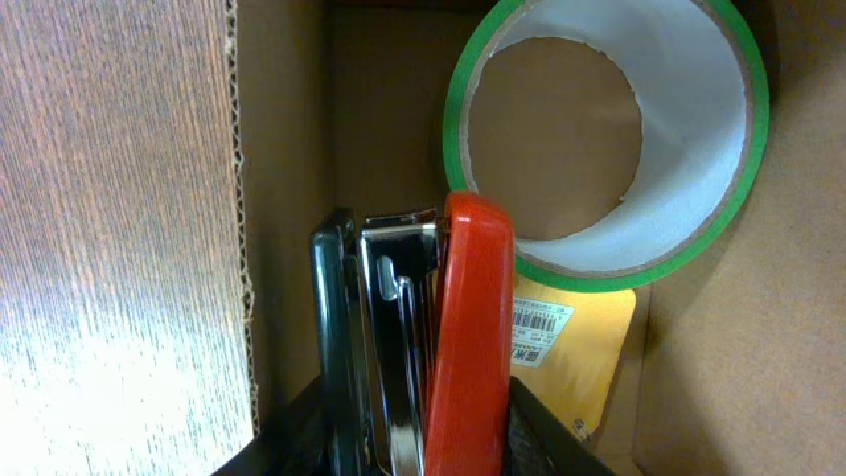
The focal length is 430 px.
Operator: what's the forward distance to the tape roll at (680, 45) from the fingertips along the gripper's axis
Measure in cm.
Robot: Around 6.7 centimeters forward.
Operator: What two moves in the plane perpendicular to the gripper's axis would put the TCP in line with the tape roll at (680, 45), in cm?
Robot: To line the gripper up with the tape roll at (680, 45) in its own frame, it should move 7.7 centimeters right and 7.0 centimeters up.
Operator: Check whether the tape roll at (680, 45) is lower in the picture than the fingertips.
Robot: No.
